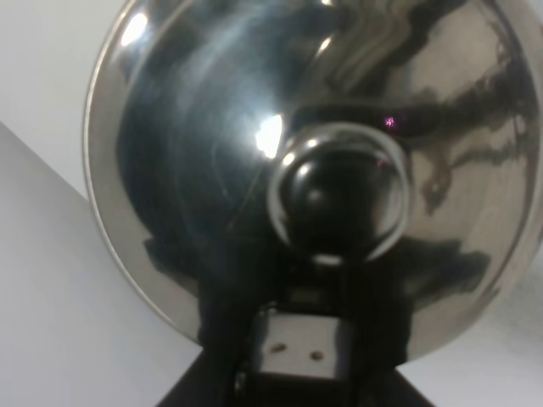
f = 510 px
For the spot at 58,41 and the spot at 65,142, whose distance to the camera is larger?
Out of the spot at 58,41 and the spot at 65,142, the one further from the camera is the spot at 65,142.
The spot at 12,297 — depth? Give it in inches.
The depth of the spot at 12,297 is 15 in.
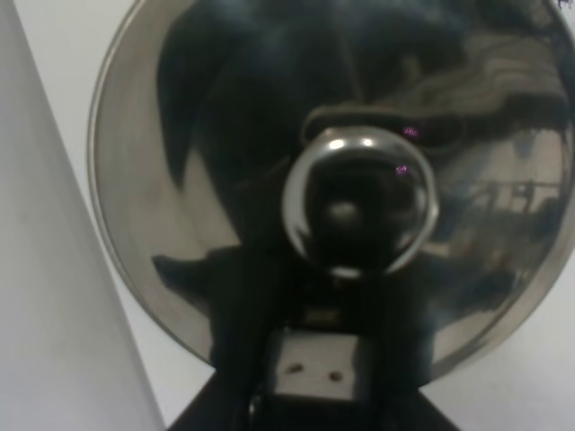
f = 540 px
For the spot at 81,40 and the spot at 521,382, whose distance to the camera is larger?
Out of the spot at 81,40 and the spot at 521,382, the one further from the camera is the spot at 81,40.
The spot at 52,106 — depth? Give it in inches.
The depth of the spot at 52,106 is 13 in.
